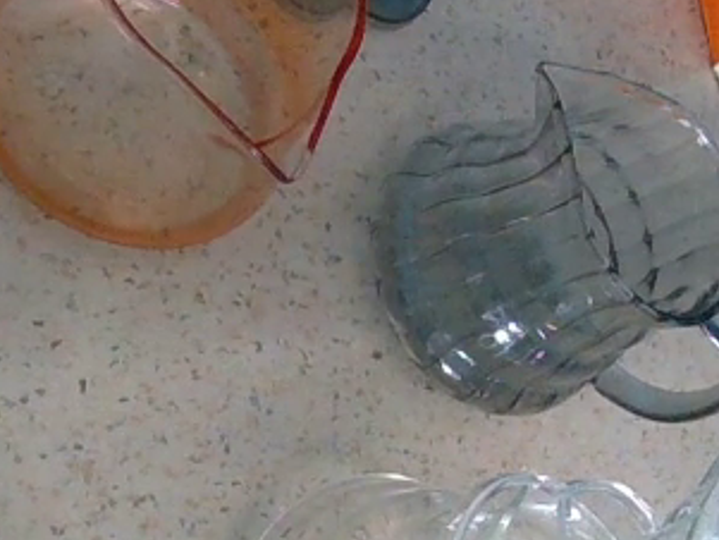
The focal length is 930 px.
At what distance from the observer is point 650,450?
389 millimetres

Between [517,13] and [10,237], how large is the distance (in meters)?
0.245

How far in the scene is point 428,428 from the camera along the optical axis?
0.332m

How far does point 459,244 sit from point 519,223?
2.3cm

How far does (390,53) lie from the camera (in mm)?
368

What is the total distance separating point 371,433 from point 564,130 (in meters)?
0.122

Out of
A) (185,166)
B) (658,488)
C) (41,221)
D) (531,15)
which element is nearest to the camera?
(41,221)

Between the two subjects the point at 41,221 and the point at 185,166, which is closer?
the point at 41,221

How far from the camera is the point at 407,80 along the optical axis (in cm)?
36.9

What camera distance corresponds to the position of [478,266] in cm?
29.3

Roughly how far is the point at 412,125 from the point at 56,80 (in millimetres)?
136

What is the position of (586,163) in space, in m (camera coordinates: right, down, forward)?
(0.084, -0.039, 0.346)

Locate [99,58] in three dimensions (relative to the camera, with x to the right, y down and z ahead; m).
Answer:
(-0.083, -0.067, 0.300)

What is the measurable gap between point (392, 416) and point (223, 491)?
0.069 meters

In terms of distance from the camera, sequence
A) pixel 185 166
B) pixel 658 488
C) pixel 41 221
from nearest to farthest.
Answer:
1. pixel 41 221
2. pixel 185 166
3. pixel 658 488

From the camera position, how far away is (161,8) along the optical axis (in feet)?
1.039

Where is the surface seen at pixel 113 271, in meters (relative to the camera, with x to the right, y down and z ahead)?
(-0.075, 0.001, 0.285)

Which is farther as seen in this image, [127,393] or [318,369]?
[318,369]

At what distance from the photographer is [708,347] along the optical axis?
42.6 centimetres

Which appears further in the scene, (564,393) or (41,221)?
(564,393)

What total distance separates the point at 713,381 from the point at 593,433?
0.279 ft

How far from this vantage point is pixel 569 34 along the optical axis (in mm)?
429

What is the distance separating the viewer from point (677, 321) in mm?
274
